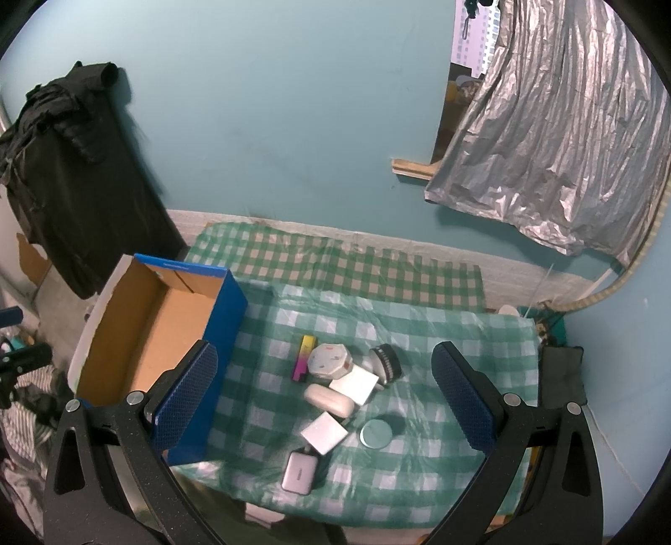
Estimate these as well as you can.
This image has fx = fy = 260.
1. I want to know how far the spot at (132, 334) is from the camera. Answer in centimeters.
39.8 cm
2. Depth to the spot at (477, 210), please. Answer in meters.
0.620 m
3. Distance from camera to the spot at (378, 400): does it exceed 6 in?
yes
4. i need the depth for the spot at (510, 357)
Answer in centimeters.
36.8 cm
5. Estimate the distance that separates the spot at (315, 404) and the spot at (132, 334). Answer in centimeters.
37.8 cm
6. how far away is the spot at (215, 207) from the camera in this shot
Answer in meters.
0.996 m
